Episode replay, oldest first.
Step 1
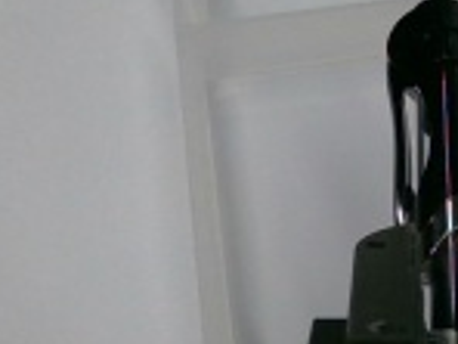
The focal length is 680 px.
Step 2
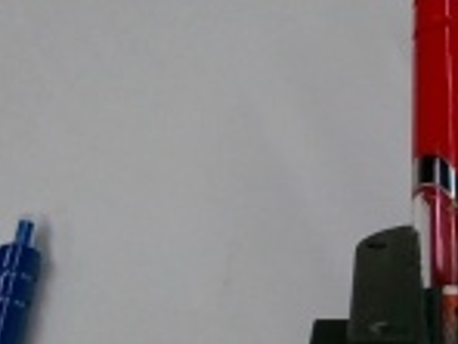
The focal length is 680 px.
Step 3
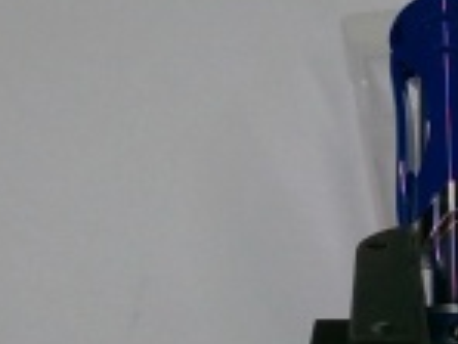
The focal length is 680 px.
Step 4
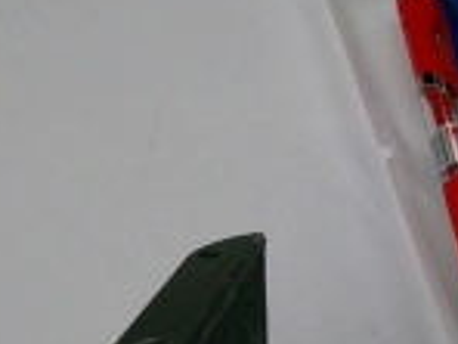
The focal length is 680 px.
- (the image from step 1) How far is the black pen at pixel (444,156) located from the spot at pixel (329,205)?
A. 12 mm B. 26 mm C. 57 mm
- C.
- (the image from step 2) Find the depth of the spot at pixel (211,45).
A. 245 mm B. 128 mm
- A.
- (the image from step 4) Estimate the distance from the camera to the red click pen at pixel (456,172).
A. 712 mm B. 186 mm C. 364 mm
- B.
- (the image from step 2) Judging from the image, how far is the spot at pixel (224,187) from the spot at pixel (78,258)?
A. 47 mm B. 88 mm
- A.
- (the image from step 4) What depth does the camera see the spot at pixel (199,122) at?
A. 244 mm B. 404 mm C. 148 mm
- A.
